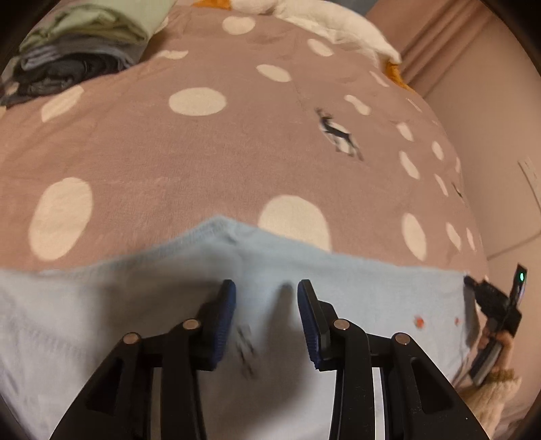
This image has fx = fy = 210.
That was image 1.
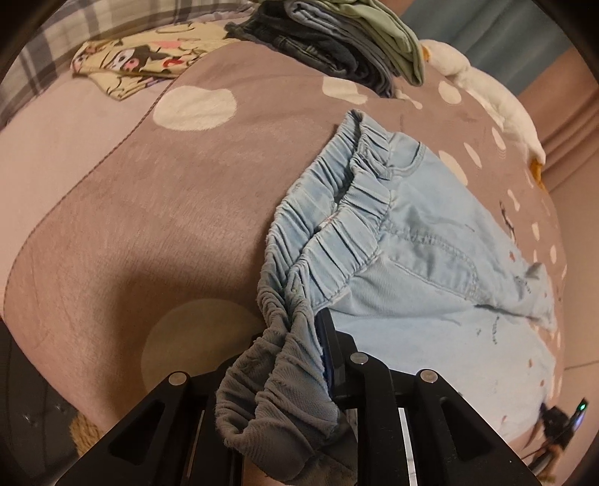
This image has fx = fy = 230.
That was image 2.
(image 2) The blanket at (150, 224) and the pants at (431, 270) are 17.1 centimetres apart.
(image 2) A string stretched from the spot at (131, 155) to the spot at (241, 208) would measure 8.8 centimetres.
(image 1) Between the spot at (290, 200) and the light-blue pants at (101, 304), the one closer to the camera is the light-blue pants at (101, 304).
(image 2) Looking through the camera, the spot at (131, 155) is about 11.2 centimetres away.
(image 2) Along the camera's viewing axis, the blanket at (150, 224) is 10.4 centimetres out.
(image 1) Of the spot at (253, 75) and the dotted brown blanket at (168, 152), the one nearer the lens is the dotted brown blanket at (168, 152).
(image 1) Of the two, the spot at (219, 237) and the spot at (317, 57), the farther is the spot at (317, 57).
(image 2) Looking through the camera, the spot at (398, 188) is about 16.4 centimetres away.
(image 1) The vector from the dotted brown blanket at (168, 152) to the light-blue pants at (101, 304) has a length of 13.2 centimetres.
